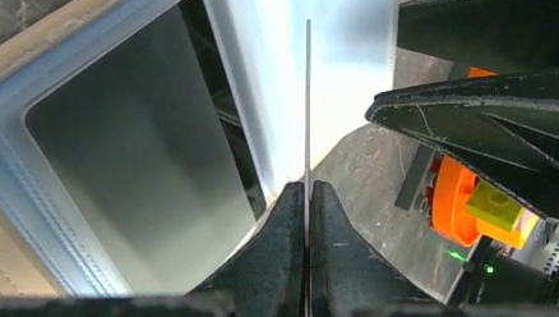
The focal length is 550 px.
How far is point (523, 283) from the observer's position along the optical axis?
0.514 metres

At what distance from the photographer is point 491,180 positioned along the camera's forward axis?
0.187 meters

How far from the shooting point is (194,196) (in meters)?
0.172

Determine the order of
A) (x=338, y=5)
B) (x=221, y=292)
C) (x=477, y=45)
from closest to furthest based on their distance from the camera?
(x=221, y=292), (x=338, y=5), (x=477, y=45)

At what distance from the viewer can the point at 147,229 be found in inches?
6.35

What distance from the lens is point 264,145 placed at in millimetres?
187

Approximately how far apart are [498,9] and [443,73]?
0.140 m

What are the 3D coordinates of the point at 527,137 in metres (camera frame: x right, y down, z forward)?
(0.079, -0.007, 0.170)

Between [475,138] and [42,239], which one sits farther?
[475,138]

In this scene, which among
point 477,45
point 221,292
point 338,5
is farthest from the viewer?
point 477,45

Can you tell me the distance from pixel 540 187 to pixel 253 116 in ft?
0.335

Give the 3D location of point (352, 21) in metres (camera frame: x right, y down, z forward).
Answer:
(0.024, -0.045, 0.179)

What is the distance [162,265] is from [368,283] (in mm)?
106

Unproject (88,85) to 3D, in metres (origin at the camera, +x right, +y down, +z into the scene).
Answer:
(-0.043, -0.017, 0.127)

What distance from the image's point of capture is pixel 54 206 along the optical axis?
0.435ft

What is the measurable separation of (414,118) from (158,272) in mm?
93

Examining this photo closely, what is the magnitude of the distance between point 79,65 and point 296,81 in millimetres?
79

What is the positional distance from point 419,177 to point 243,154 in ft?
0.552

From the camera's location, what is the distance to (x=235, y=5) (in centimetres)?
15.2

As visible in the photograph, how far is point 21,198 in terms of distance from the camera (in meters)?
0.126

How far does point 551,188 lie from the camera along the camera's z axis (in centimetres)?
18.7

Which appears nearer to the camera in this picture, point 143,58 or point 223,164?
point 143,58

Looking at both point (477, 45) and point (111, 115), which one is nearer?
point (111, 115)
